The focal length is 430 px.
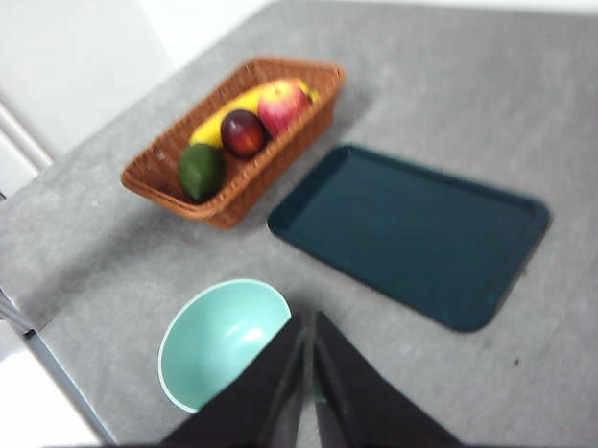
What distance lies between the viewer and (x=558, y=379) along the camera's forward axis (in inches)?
12.70

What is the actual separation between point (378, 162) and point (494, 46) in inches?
10.87

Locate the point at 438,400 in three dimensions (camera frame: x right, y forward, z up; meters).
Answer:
(0.108, 0.338, -0.138)

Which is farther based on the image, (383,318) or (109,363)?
(109,363)

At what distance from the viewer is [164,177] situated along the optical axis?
60.1 centimetres

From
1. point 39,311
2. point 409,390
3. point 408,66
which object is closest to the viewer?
point 409,390

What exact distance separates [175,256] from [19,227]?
30.8 cm

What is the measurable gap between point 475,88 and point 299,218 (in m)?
0.299

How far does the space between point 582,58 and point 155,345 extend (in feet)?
2.042

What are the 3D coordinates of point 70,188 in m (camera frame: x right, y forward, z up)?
(-0.364, 0.701, 0.057)

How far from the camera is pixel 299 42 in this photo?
0.809 meters

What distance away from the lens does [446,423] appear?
325mm

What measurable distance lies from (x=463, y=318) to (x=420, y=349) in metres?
0.045

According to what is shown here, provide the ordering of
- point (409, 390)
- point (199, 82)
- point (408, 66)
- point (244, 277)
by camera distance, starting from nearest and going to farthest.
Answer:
point (409, 390) < point (244, 277) < point (408, 66) < point (199, 82)

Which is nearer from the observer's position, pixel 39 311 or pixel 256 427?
pixel 256 427

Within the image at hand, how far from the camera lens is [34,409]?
445 millimetres

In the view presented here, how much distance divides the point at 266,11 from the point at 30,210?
623 millimetres

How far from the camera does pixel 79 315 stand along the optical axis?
1.677ft

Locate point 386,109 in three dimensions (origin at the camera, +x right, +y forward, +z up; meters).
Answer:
(0.122, 0.600, 0.159)

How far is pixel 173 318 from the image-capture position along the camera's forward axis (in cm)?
46.9

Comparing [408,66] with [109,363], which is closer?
[109,363]

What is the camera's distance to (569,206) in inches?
16.37

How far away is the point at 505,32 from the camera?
0.641 meters
